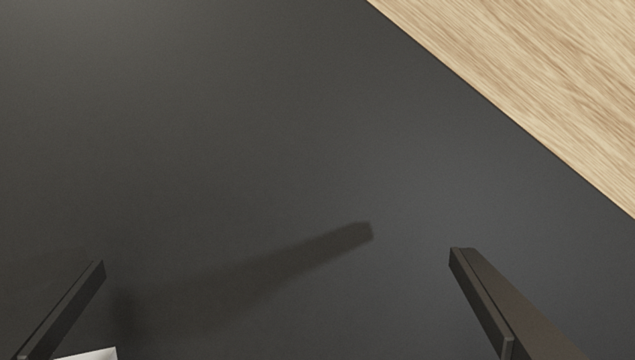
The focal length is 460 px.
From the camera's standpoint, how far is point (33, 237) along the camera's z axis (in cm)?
14.4

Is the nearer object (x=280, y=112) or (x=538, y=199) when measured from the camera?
(x=280, y=112)

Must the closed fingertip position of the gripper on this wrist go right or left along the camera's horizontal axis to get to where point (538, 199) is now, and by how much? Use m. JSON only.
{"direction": "right", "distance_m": 0.101}

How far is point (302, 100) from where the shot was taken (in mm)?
162

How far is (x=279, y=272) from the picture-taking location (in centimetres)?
16.2

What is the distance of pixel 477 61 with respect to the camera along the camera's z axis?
3.913 feet

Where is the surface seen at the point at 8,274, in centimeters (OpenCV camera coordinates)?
(-9.7, 2.9, 14.3)

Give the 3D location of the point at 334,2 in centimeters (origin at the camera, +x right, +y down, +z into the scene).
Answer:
(0.6, -6.4, 16.4)

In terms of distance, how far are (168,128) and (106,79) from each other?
2.4 cm

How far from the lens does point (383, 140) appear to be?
0.169 metres

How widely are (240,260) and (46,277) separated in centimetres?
6.1

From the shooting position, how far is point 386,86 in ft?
0.554

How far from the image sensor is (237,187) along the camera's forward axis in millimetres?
158

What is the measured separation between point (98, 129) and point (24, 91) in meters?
0.024

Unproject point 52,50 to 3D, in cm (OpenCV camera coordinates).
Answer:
(-8.4, -4.1, 14.5)

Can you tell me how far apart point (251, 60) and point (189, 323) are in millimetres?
93

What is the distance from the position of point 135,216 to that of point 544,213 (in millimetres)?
155

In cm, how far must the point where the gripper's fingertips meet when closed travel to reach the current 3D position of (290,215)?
2.7

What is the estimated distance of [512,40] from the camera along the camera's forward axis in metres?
1.214

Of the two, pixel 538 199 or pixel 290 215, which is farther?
pixel 538 199

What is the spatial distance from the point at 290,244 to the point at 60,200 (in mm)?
76

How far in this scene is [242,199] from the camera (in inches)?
6.23

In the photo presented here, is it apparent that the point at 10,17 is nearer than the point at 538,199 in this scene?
Yes

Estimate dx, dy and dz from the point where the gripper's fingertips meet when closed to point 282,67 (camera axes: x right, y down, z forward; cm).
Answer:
(0.0, -6.4, 2.2)
